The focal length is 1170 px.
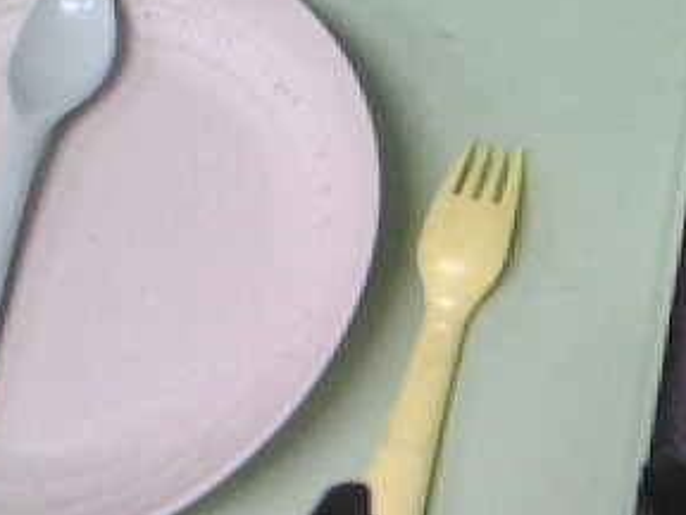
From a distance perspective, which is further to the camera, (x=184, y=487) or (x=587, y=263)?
(x=587, y=263)

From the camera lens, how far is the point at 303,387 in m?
0.309

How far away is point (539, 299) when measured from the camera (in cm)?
33.3

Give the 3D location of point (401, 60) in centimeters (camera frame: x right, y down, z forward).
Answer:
(1.8, -6.3, 37.3)

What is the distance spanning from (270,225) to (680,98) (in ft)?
0.427

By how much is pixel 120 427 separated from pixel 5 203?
8.1 centimetres

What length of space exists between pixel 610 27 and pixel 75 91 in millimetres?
169

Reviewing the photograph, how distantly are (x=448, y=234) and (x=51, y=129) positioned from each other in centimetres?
13.1

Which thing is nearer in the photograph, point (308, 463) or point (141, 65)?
point (308, 463)

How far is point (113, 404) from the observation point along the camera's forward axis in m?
0.343

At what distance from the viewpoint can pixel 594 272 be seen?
0.333 metres

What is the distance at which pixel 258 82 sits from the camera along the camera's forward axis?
376mm

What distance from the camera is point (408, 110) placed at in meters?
0.366

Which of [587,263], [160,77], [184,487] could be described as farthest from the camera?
[160,77]

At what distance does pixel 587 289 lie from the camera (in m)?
0.331

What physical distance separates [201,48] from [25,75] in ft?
0.179

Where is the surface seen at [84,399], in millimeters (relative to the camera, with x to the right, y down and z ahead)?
(-72, 40, 345)

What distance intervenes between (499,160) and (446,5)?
0.060 meters

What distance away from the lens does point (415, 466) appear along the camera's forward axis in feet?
1.043

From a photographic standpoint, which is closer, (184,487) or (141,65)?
(184,487)

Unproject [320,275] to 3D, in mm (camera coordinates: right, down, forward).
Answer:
(-6, 5, 343)

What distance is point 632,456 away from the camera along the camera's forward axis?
1.002 ft

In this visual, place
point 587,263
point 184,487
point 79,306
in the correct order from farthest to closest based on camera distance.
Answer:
point 79,306
point 587,263
point 184,487
